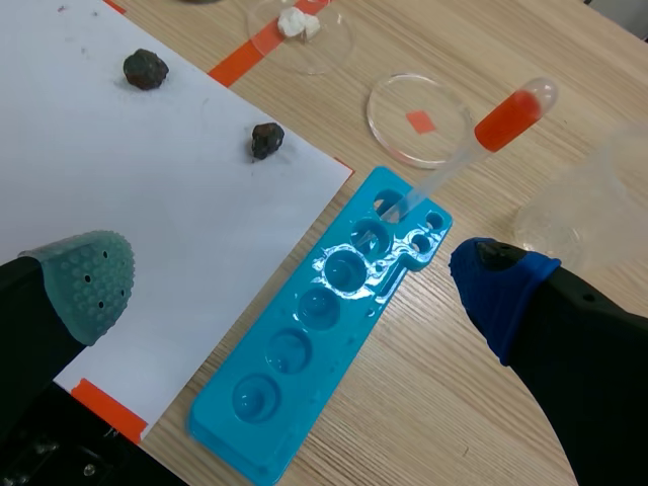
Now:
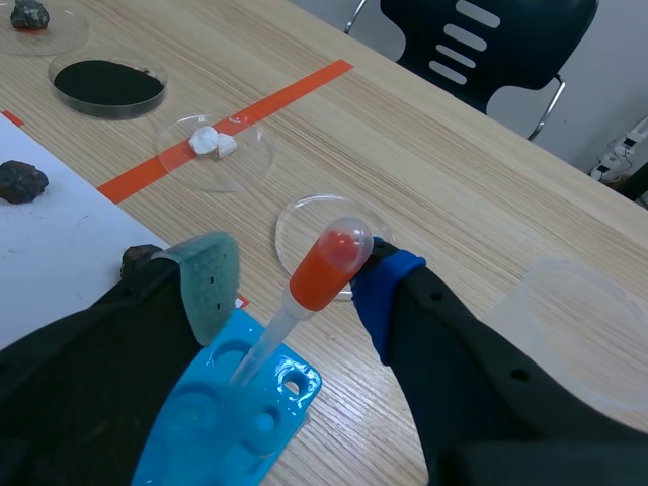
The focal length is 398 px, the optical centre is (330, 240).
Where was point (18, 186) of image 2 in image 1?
[149, 73]
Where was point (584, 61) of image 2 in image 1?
out of view
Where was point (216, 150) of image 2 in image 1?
[303, 32]
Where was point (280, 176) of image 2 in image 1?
[363, 57]
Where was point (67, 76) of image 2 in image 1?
out of view
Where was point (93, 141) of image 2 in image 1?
[190, 26]
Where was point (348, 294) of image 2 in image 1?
[435, 164]
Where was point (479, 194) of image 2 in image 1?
[544, 71]
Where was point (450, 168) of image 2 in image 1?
[516, 44]
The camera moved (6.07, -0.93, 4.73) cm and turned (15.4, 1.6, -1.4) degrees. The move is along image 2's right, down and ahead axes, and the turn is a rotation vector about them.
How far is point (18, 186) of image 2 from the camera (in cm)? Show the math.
Same point in image 1: (149, 73)
Lens distortion: small
With the camera's turn undone = (149, 73) rotated by (-15.4, -1.6, 1.4) degrees = (152, 183)
Disparity in x = 152 − 18 = 134 px
Pixels from centre = 152 − 330 = -178 px
Depth = (focal length × move right − pixels from centre × move ahead) ÷ disparity = (398 × 6.07 − (-178) × 4.73) ÷ 134 = (2415.86 − (-841.94)) ÷ 134 = 3257.8 ÷ 134 = 24.3 cm
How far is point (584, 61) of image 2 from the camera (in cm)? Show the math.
Same point in image 1: out of view, so can't triangulate
Depth by eye ≈ 125.6 cm
